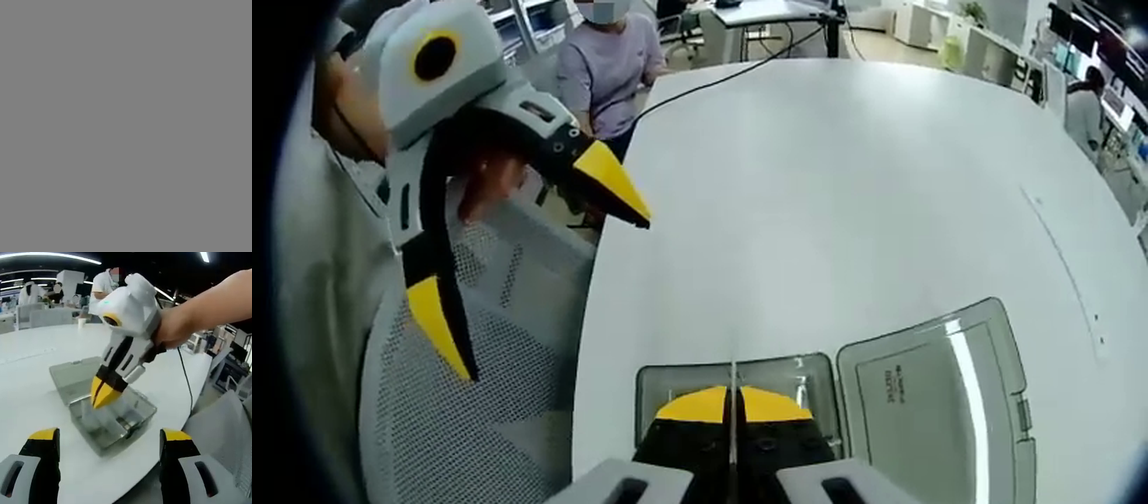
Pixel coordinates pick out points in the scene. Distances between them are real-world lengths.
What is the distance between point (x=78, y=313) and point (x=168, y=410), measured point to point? 286.4 centimeters
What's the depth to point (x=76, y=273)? 320.5 centimeters
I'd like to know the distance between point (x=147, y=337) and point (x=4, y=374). 46.6 centimeters
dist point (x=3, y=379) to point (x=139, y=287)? 45.5 centimeters
